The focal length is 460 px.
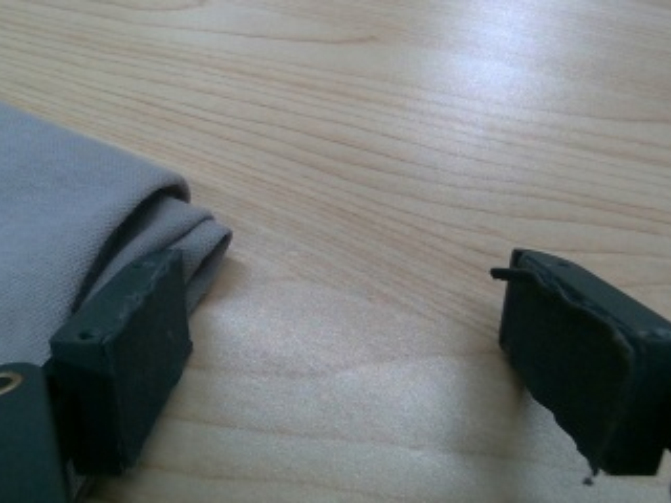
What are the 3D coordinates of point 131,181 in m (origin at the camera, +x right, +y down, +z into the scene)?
(-0.040, -0.014, 0.086)

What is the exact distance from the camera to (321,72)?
14.8cm

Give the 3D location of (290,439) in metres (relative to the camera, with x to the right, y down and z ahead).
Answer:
(-0.009, 0.038, 0.092)

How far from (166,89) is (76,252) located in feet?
0.275

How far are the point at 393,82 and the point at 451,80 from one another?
0.019 m

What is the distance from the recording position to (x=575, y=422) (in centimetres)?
7.3

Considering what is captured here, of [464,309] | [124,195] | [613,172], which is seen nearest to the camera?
[124,195]

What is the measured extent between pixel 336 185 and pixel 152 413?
7.6cm

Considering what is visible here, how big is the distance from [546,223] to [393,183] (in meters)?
0.041

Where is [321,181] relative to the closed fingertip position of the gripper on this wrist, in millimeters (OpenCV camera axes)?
(-6, -26, 13)

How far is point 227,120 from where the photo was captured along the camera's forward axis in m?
0.135

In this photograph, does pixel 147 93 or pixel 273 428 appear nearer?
pixel 273 428

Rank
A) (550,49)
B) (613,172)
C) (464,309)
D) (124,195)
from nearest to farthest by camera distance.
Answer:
(124,195)
(464,309)
(613,172)
(550,49)

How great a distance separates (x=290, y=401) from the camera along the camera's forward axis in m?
0.096

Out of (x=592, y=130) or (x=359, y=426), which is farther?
(x=592, y=130)

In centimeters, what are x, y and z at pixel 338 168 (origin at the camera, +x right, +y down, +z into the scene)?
(0.1, -2.3, 12.8)

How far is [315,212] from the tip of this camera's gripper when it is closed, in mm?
20

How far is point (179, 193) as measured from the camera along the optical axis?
0.095 meters

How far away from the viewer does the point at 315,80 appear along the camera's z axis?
0.146 meters

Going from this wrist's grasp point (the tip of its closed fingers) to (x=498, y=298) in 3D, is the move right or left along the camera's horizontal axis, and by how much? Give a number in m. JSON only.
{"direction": "right", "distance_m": 0.037}

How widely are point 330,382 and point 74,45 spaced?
143 millimetres

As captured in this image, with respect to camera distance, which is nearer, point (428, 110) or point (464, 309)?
point (464, 309)

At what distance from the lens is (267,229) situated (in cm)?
11.7

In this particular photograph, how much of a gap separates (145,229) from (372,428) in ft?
0.199

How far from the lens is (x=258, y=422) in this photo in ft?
0.307

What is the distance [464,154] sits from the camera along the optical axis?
0.133m

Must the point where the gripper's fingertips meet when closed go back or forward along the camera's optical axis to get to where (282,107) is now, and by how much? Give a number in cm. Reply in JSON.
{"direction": "forward", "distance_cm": 2.6}
